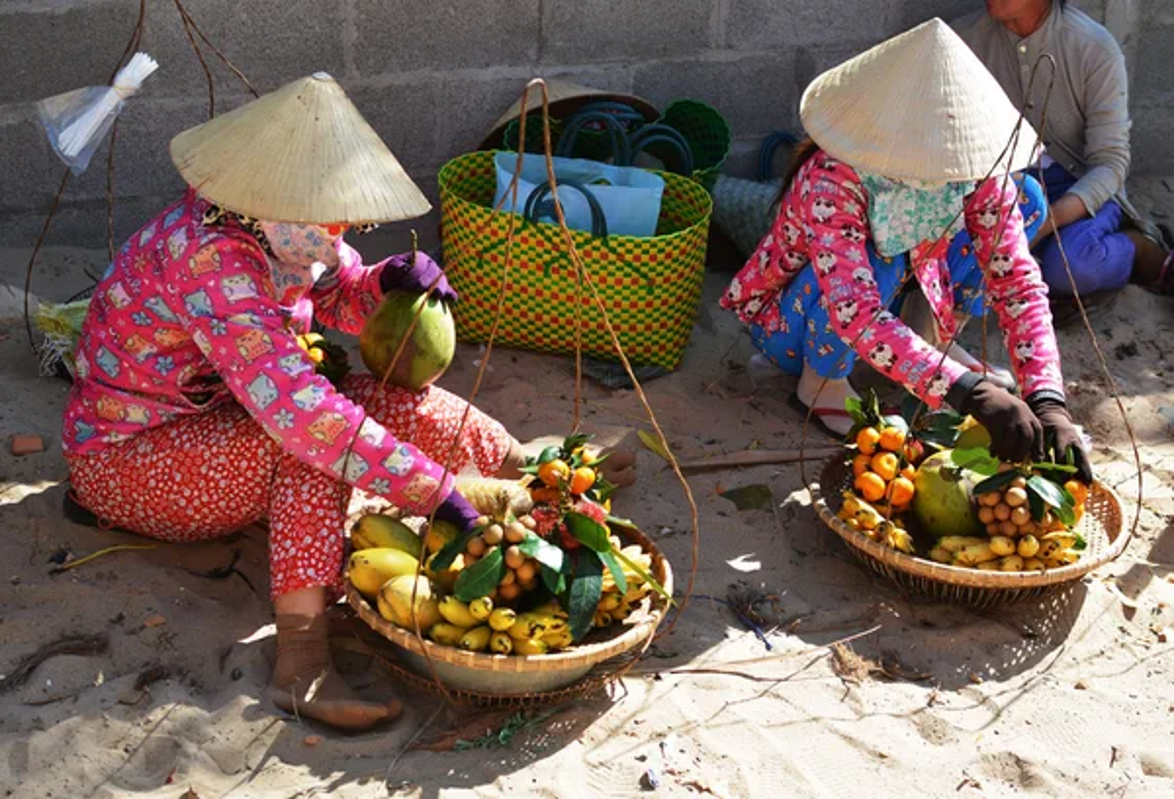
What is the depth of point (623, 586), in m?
2.850
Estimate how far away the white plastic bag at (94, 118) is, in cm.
333.4
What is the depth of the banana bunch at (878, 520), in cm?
327.7
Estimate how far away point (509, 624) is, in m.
2.691
